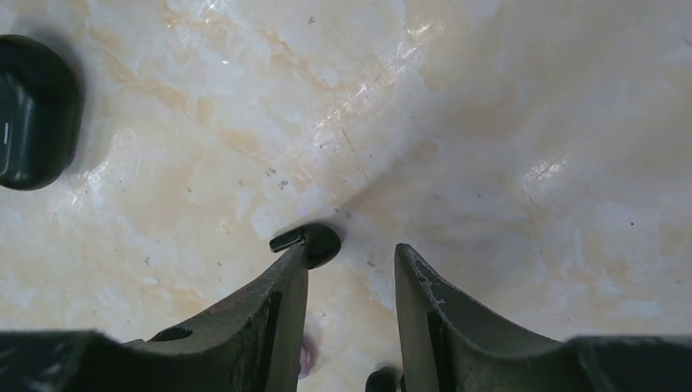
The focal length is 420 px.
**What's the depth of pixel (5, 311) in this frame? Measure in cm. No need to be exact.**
Roughly 26 cm

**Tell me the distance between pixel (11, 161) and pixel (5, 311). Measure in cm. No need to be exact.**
Roughly 14 cm

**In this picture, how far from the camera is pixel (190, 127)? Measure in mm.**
Roughly 169 mm

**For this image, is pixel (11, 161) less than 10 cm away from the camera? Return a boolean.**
False

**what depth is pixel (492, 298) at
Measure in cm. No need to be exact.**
Roughly 16 cm

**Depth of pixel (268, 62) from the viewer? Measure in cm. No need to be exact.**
Roughly 15 cm

